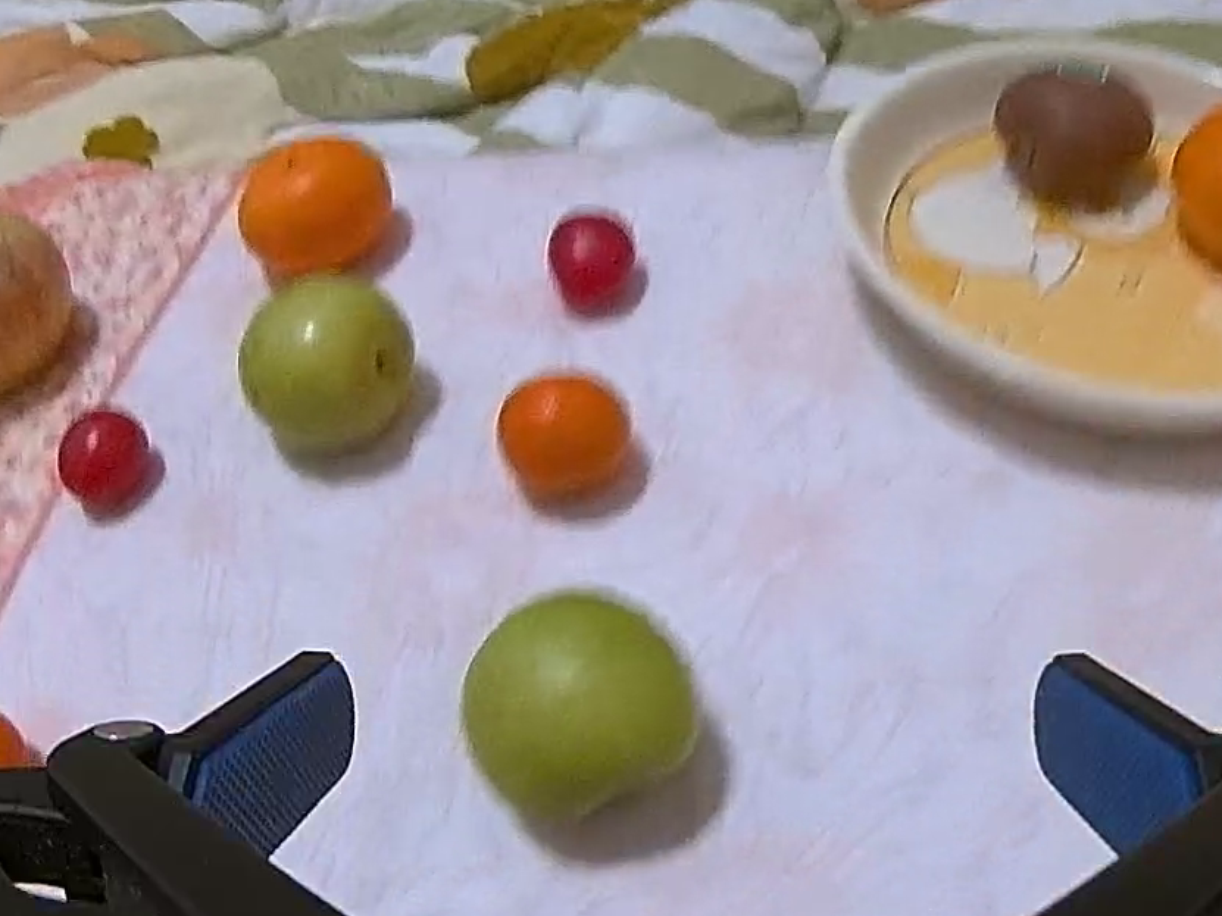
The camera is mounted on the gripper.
Q1. Would it be incorrect to say the green apple sits farther from the lens than the brown fruit at (1072, 134)?
A1. Yes.

Q2. If you scatter-plot the objects' pixel coordinates on matplotlib's default y-up axes without inverting them, which of the green apple or the brown fruit at (1072, 134) is plotted higher?
A2. The green apple.

Q3. Would someone who claims the brown fruit at (1072, 134) lies right of the image centre be mistaken?
A3. No.

Q4. Measuring in pixels up from the bottom edge of the photo, is the brown fruit at (1072, 134) at a greater height than the green apple?
A4. Yes.

Q5. To slide the green apple toward the brown fruit at (1072, 134), which way do I push it, right or left, from the camera's view?
A5. Right.

Q6. If the only one of the brown fruit at (1072, 134) and the green apple left unmoved is the one nearest the lens, is the brown fruit at (1072, 134) left unmoved?
A6. No.

